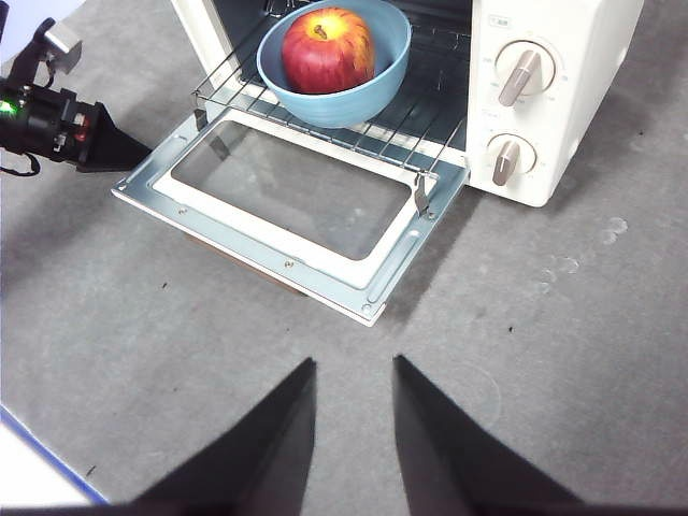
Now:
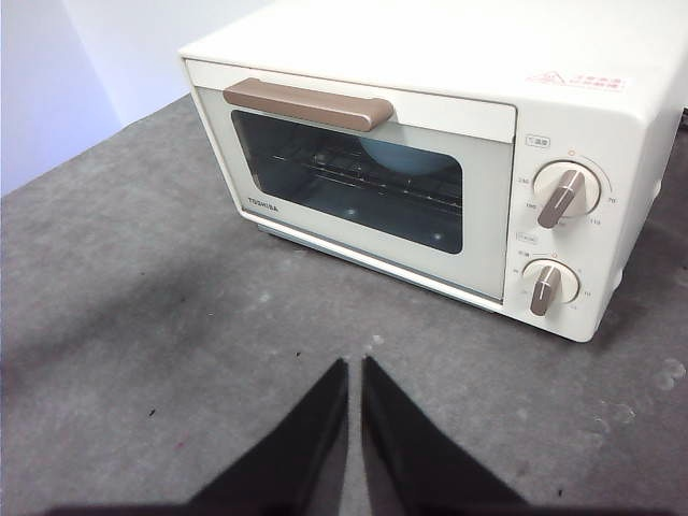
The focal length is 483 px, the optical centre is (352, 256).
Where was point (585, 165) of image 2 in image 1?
[541, 44]
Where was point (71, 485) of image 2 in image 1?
[104, 347]
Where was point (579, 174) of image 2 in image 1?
[536, 54]
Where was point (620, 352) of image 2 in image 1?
[572, 213]
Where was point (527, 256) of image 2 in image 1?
[491, 132]
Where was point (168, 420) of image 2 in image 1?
[179, 291]
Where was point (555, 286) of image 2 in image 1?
[514, 159]
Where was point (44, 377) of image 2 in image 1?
[60, 260]
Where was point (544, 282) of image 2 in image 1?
[504, 155]
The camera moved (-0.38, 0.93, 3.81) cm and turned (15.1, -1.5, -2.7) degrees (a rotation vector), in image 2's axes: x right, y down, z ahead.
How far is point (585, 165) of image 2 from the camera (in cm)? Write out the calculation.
Match in image 1: (541, 44)
Lens distortion: small
Without the rotation = (541, 44) rotated by (-15.1, 1.5, 2.7) degrees = (548, 190)
Disparity in x = 548 - 585 = -37 px
Pixels from centre = 548 - 352 = 196 px
Depth = (focal length × move right - pixels from centre × move ahead) / disparity = (483 × (-0.38) - 196 × 3.81) / (-37) = (-183.54 - 746.76) / (-37) = -930.3 / (-37) = 25.1 cm
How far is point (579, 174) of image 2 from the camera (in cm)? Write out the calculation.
Match in image 1: (536, 54)
Lens distortion: small
Without the rotation = (536, 54) rotated by (-15.1, 1.5, 2.7) degrees = (544, 199)
Disparity in x = 544 - 579 = -35 px
Pixels from centre = 544 - 352 = 192 px
Depth = (focal length × move right - pixels from centre × move ahead) / disparity = (483 × (-0.38) - 192 × 3.81) / (-35) = (-183.54 - 731.52) / (-35) = -915.06 / (-35) = 26.1 cm
